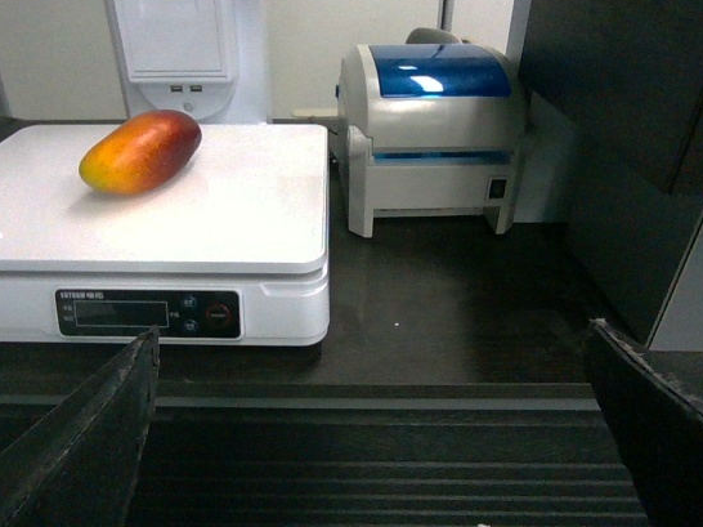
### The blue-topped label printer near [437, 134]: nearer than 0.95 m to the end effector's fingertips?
yes

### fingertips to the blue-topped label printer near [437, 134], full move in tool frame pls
0.099 m to the right / 0.100 m down / 0.398 m forward

